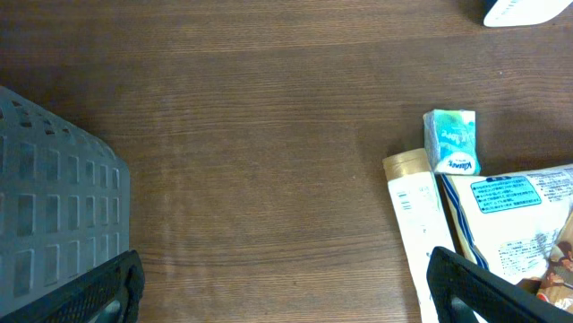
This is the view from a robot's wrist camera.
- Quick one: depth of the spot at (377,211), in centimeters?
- 34.7 cm.
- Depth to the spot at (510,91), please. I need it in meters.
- 0.364 m.
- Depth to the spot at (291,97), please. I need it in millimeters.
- 372 mm.
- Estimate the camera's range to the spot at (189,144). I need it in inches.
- 14.4 in.
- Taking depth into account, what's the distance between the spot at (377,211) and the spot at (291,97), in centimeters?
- 17.6 cm.
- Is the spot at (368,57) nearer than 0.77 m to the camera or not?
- Yes.
